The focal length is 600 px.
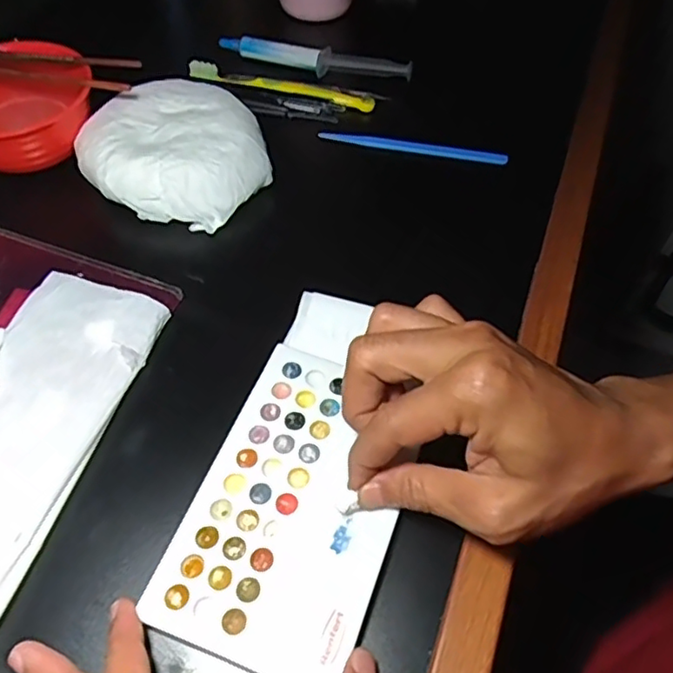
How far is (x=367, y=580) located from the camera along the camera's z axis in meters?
0.267

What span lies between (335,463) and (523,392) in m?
0.104

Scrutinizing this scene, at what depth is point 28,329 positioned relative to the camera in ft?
1.121

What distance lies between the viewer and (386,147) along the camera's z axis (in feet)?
1.492

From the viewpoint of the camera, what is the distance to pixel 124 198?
394 mm

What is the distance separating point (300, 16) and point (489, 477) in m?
0.481

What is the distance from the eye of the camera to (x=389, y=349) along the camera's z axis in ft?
0.856

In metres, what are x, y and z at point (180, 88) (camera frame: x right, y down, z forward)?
(-0.113, -0.180, 0.439)

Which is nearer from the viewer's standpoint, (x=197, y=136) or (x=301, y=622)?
(x=301, y=622)

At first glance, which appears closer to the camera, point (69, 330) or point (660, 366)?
point (69, 330)

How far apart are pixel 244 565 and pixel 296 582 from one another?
25 millimetres

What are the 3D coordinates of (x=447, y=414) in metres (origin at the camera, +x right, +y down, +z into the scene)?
(0.044, 0.031, 0.240)

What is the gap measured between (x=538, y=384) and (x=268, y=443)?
135 millimetres

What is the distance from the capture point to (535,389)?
0.786 ft

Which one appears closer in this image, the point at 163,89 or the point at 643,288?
the point at 163,89

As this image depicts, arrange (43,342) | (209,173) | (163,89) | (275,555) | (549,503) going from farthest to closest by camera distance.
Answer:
(163,89), (209,173), (43,342), (275,555), (549,503)

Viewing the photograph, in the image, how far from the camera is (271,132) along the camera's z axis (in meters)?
0.471

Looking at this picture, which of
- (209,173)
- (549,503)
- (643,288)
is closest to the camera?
(549,503)

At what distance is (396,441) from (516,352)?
62mm

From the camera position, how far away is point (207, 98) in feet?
1.415

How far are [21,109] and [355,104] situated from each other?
0.249 meters

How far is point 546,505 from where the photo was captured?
0.241m

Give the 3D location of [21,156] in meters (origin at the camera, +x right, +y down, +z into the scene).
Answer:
(-0.221, -0.126, 0.424)
